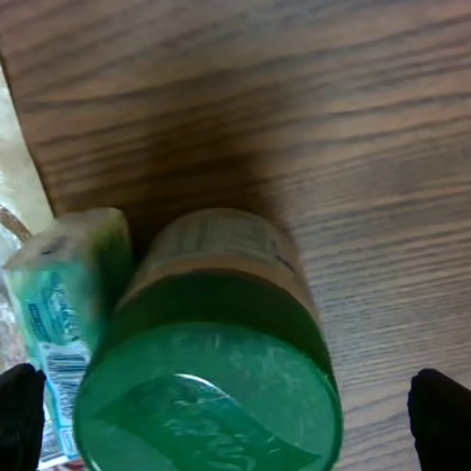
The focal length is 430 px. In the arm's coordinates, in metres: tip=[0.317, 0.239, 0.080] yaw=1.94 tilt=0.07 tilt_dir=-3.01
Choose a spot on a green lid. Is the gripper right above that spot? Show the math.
Green lid: pixel (207, 398)
Going straight down, the gripper lands at: (234, 389)
Gap right in the picture ≈ -0.006 m
Gap up in the picture ≈ -0.001 m
Picture right, in the arm's axes = (cos(yaw), sin(yaw)) = (cos(1.94), sin(1.94)) = (-0.361, 0.933)
Picture up, in the arm's axes = (-sin(yaw), cos(yaw)) = (-0.933, -0.361)
Move = gap right × picture right + gap up × picture up = -0.006 × (-0.361, 0.933) + (-0.001) × (-0.933, -0.361) = (0.003, -0.005) m
New position = tip + move = (0.317, 0.239) + (0.003, -0.005) = (0.320, 0.234) m
Distance to move = √(0.003² + (-0.005)²) = 0.006 m
Lined up (within 0.02 m)? 0.006 < 0.02, so yes
